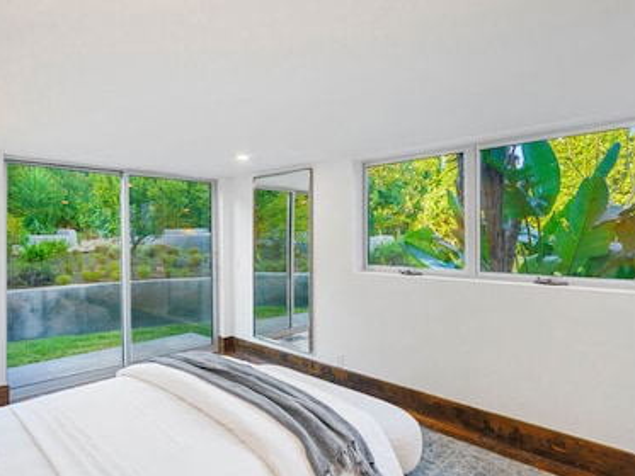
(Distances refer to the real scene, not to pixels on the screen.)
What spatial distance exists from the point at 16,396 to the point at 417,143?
169 inches

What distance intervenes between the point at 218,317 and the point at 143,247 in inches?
52.3

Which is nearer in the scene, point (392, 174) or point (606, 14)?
point (606, 14)

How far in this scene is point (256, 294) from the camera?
5209 mm

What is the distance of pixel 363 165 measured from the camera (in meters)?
4.17

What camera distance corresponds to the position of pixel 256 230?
5195 mm

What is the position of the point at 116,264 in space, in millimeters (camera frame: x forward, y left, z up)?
(4607, 2161, -299)

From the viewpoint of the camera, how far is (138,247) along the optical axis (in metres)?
4.78

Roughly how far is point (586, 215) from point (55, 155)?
176 inches

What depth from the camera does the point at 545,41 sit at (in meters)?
1.68

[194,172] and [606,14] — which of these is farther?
[194,172]

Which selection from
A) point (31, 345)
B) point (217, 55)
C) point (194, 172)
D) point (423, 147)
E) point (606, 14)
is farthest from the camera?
point (194, 172)

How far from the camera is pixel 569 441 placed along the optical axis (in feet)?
8.70

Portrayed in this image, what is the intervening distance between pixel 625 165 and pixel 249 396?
277 cm

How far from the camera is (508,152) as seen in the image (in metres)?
3.22

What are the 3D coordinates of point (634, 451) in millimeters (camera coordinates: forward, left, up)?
(2415, -1928, -1303)

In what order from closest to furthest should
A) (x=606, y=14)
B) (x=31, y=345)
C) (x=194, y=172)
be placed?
(x=606, y=14) → (x=31, y=345) → (x=194, y=172)

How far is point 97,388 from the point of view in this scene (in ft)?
8.26

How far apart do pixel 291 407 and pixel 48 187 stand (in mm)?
3584

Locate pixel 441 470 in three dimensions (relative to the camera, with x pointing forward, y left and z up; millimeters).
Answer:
(2573, -795, -1484)

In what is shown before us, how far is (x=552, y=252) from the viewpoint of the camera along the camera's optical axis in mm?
2972

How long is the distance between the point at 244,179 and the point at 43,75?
10.5 ft

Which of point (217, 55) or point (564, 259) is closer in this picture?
point (217, 55)
